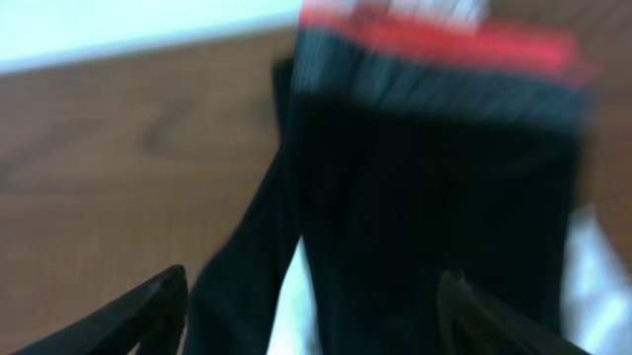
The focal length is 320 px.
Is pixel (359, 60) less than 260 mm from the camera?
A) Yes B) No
A
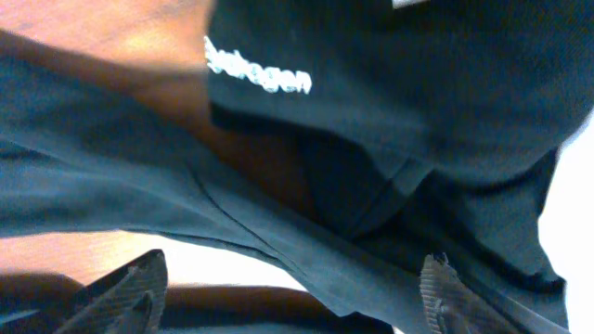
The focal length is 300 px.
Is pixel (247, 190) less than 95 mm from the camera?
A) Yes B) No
B
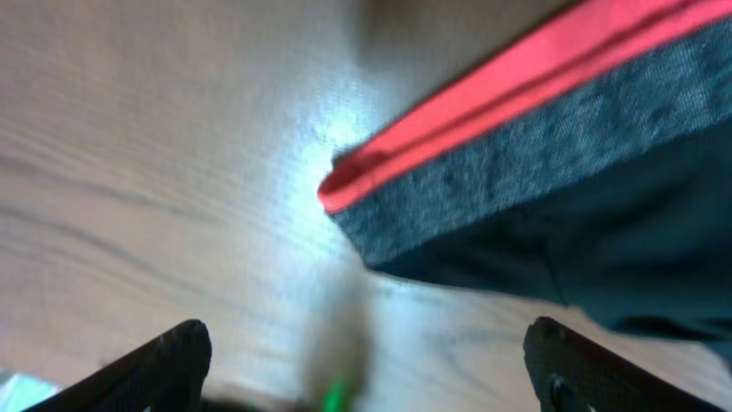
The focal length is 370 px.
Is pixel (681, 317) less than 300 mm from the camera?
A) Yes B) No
A
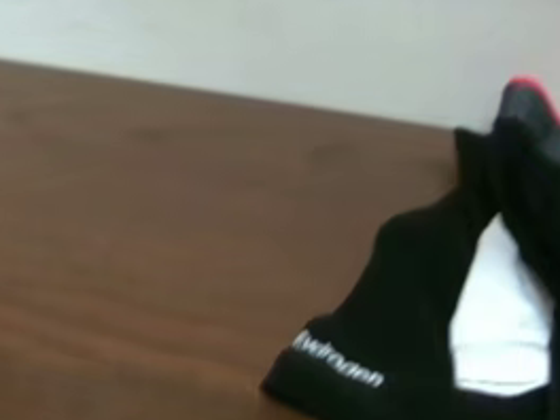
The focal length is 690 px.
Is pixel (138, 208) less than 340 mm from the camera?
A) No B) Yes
A
